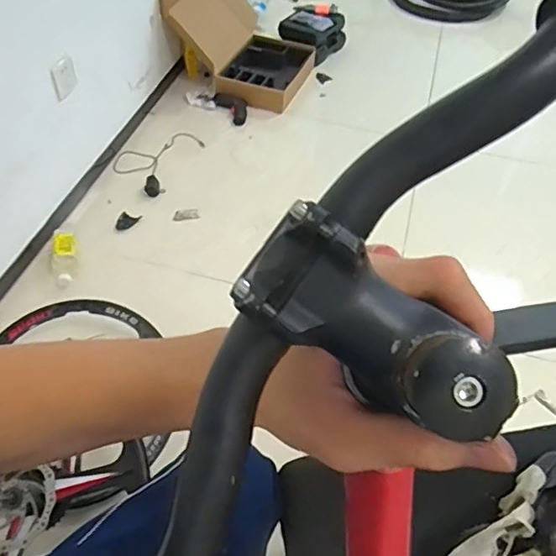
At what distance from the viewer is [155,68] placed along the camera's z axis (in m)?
1.93

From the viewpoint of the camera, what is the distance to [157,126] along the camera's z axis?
192.2 cm

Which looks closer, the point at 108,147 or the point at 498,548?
the point at 498,548

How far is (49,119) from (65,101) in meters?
0.07

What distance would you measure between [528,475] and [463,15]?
8.177 feet

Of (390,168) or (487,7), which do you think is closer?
(390,168)

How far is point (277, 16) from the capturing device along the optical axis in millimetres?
2393

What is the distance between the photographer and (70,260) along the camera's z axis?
4.657 ft

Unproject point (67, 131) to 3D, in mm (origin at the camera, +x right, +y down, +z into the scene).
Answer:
(-591, -412, 1566)

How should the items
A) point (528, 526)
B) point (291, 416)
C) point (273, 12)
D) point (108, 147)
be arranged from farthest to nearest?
point (273, 12) → point (108, 147) → point (528, 526) → point (291, 416)

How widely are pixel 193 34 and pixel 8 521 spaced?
163.3cm

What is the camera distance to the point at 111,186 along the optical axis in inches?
64.13

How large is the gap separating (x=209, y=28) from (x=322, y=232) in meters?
2.07

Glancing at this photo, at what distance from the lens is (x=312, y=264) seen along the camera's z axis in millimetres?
182

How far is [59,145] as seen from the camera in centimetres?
159.2

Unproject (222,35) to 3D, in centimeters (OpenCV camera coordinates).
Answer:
(-20.4, -89.8, 206.6)

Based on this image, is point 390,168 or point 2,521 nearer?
point 390,168

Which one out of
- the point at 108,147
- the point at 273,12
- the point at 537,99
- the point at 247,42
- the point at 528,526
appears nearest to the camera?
the point at 537,99

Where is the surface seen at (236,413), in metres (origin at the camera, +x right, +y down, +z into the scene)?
(-0.014, 0.046, 0.190)

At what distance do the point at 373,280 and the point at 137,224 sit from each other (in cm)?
143.8

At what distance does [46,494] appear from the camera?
2.978ft

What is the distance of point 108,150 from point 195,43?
56.3 centimetres

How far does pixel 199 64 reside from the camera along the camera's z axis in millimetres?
2094
